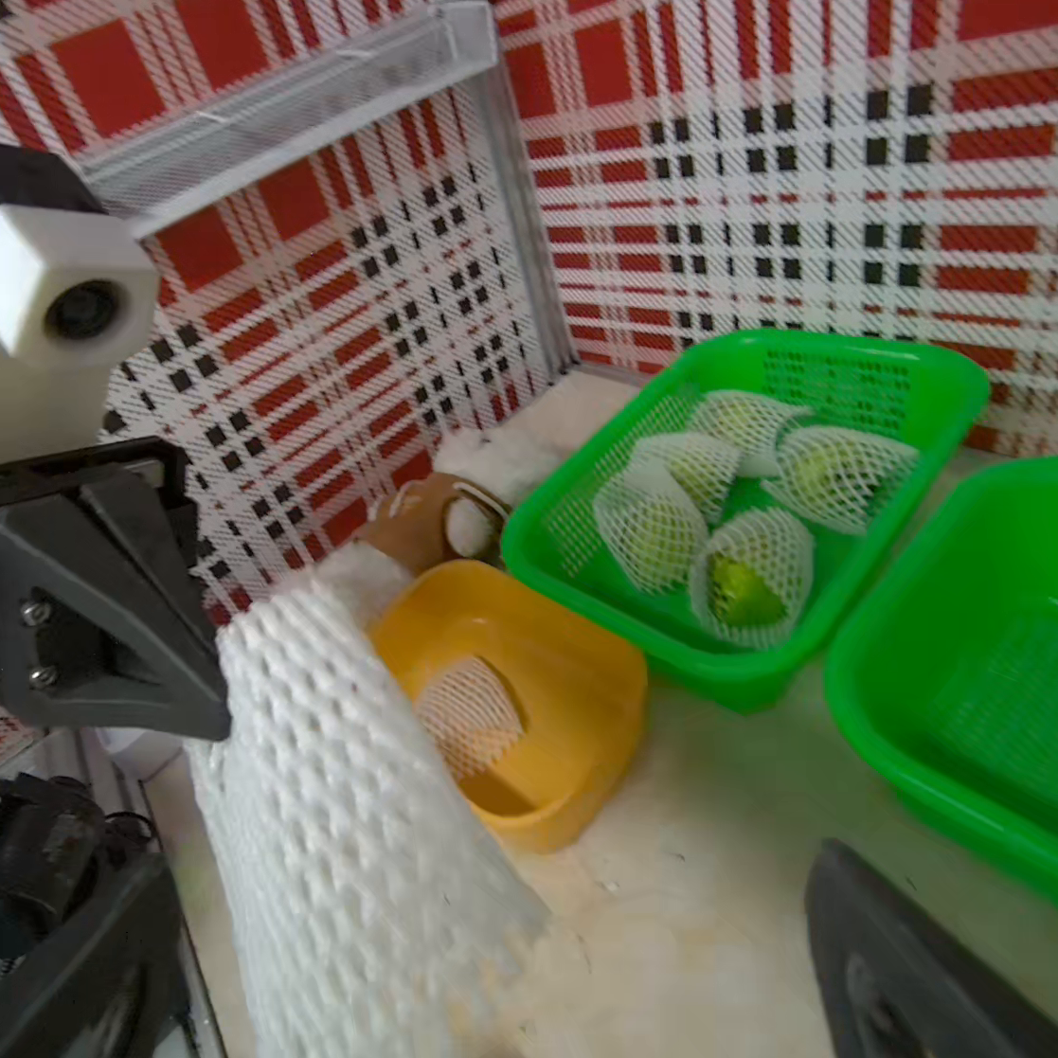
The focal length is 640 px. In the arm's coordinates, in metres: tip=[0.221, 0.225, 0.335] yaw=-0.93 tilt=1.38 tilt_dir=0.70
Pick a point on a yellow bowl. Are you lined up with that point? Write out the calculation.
Yellow bowl: at (588, 692)
Going straight down, the gripper lands: below the picture
Error right in the picture ≈ -0.008 m
Error up in the picture ≈ 0.288 m
Picture right, in the arm's axes = (cos(yaw), sin(yaw)) = (cos(-0.93), sin(-0.93)) = (0.598, -0.802)
Picture up, in the arm's axes = (-sin(yaw), cos(yaw)) = (0.802, 0.598)
Move = error right × picture right + error up × picture up = -0.008 × (0.598, -0.802) + 0.288 × (0.802, 0.598) = (0.226, 0.179) m
Target = tip + move = (0.221, 0.225) + (0.226, 0.179) = (0.447, 0.404) m
Length of the move = √(0.226² + 0.179²) = 0.288 m
Lined up (within 0.02 m)? 0.288 ≥ 0.02, so no
